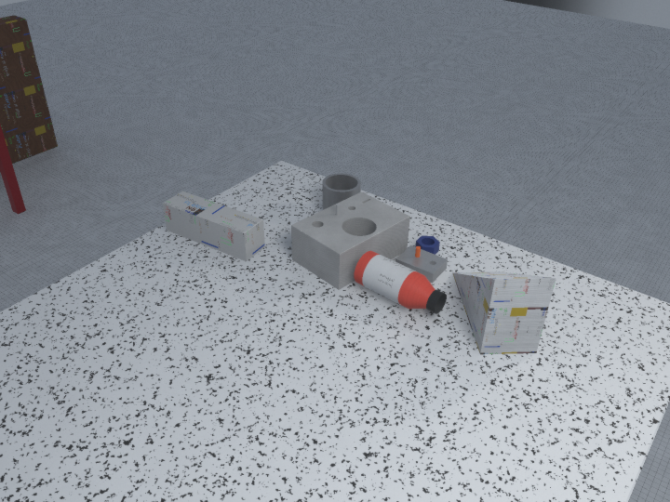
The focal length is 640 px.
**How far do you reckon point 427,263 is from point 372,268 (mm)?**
103

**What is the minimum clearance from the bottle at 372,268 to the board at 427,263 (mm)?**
31

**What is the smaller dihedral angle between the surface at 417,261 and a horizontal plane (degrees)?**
2

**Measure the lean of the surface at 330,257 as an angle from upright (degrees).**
0

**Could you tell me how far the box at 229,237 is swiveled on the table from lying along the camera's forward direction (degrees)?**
59

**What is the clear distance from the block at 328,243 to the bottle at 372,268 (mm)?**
7

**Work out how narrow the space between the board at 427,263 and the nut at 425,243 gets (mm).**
7

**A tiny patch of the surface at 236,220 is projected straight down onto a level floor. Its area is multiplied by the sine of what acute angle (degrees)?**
90

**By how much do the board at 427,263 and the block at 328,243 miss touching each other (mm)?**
10

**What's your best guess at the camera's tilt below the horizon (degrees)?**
35

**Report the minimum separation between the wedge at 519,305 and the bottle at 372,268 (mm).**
30

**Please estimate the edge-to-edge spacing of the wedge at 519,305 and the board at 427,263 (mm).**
12

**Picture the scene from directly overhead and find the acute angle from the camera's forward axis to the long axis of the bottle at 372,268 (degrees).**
51

